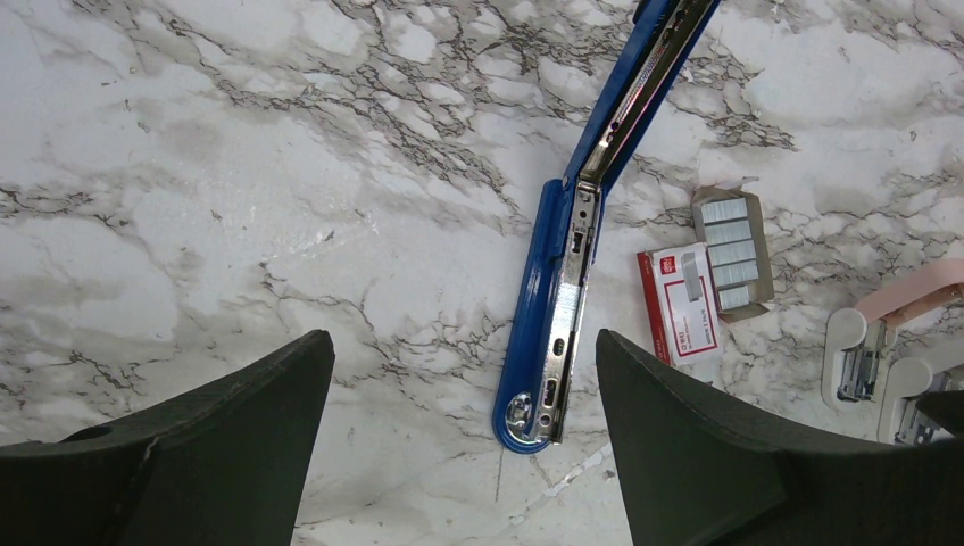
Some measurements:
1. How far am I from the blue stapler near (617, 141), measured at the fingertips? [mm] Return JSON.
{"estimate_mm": 147}
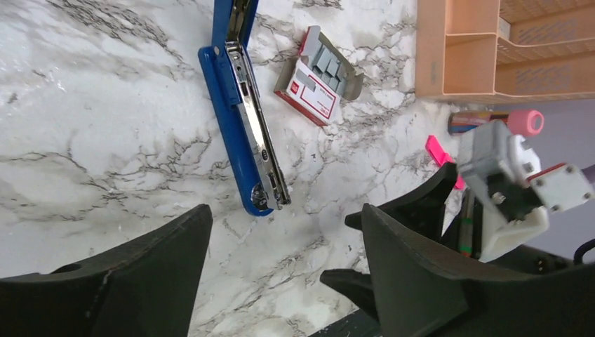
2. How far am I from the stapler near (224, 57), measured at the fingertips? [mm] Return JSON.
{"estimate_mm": 137}
